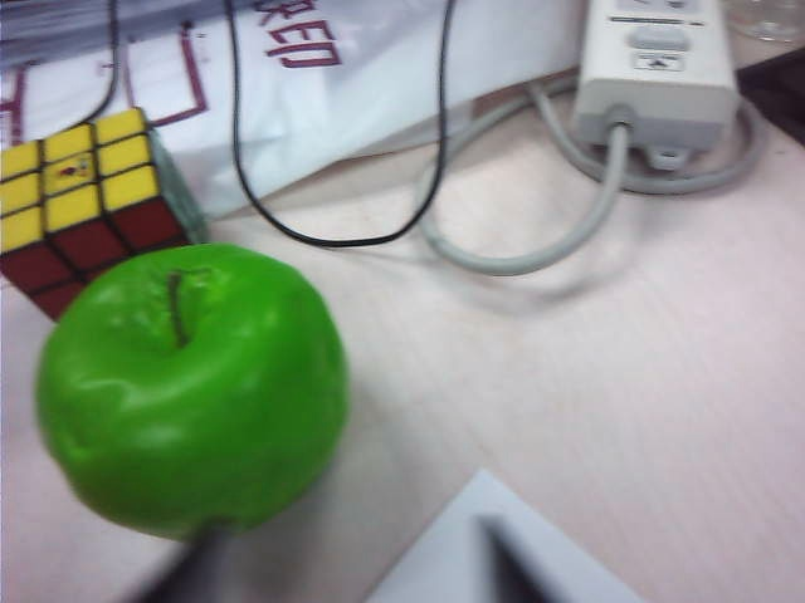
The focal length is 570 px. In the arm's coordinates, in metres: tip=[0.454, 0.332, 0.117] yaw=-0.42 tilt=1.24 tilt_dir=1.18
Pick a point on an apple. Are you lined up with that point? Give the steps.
Apple: at (193, 390)
Spot straight below the gripper: below the picture
Gap right in the picture ≈ -0.042 m
Gap up in the picture ≈ 0.033 m
Picture right, in the arm's axes = (cos(yaw), sin(yaw)) = (cos(-0.42), sin(-0.42)) = (0.913, -0.408)
Picture up, in the arm's axes = (-sin(yaw), cos(yaw)) = (0.408, 0.913)
Move = gap right · picture right + gap up · picture up = -0.042 · (0.913, -0.408) + 0.033 · (0.408, 0.913) = (-0.025, 0.047) m
New position = tip + move = (0.454, 0.332) + (-0.025, 0.047) = (0.429, 0.379) m
Length of the move = √((-0.025)² + 0.047²) = 0.053 m
Lined up (within 0.02 m)? 0.053 ≥ 0.02, so no
